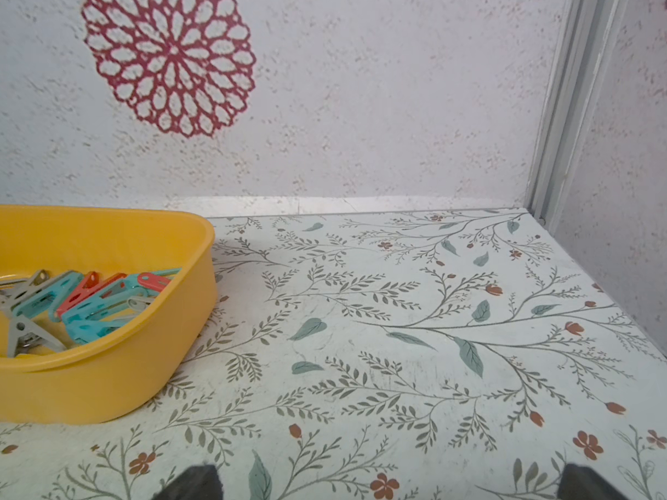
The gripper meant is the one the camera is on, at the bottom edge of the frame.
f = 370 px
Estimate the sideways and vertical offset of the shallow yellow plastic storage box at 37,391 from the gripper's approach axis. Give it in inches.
Go 8 in to the left and 2 in down.
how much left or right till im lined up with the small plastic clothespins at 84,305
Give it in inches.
Around 10 in to the left.
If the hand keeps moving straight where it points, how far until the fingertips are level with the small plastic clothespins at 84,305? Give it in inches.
8 in or so.
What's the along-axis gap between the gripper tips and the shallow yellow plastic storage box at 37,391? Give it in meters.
Around 0.09 m forward.
